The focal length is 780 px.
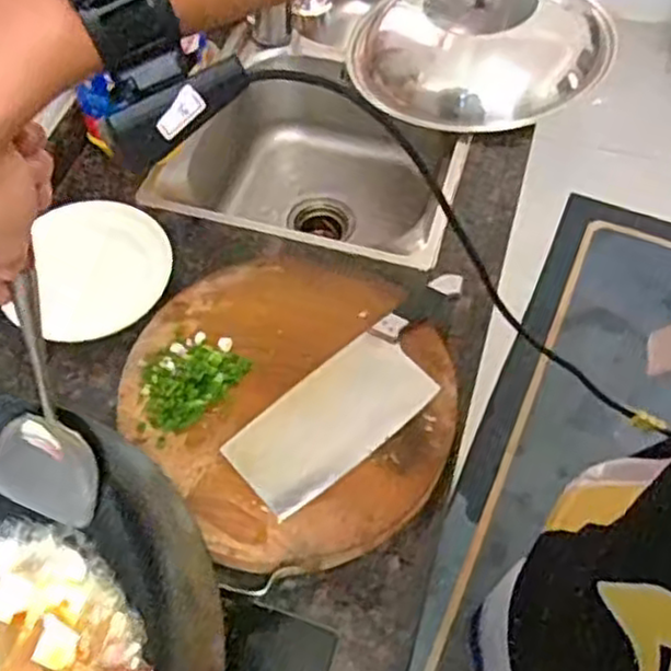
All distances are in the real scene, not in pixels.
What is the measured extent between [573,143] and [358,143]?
43.96 inches

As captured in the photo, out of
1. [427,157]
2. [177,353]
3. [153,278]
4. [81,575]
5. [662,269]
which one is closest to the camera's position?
[81,575]

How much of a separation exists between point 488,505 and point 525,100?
2.781 feet

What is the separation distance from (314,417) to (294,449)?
0.039m

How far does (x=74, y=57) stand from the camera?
30.5 cm

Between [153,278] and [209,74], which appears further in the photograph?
[153,278]

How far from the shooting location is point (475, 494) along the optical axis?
1.633 metres

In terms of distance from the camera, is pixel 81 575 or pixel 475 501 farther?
pixel 475 501

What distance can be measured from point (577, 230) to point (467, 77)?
1069 millimetres

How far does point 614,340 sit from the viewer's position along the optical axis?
205.3 cm

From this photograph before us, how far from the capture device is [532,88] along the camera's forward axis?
111.6 cm

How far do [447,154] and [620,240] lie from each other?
116.0 centimetres

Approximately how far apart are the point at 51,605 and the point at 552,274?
67.04 inches

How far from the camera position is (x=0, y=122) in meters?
0.305

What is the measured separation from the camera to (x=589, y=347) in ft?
6.747

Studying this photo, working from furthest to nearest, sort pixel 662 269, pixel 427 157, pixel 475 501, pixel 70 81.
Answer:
pixel 662 269 > pixel 475 501 > pixel 427 157 > pixel 70 81

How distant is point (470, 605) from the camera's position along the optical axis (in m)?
1.514

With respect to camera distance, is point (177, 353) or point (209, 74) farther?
point (177, 353)

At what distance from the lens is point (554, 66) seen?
1146 mm

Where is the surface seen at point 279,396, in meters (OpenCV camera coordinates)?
(-0.058, 0.062, 0.792)

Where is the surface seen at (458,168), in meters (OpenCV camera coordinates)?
(0.164, -0.226, 1.058)

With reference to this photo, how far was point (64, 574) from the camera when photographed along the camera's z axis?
2.066 ft

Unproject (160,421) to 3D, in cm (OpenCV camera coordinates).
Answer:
(-17.6, 8.7, 77.1)
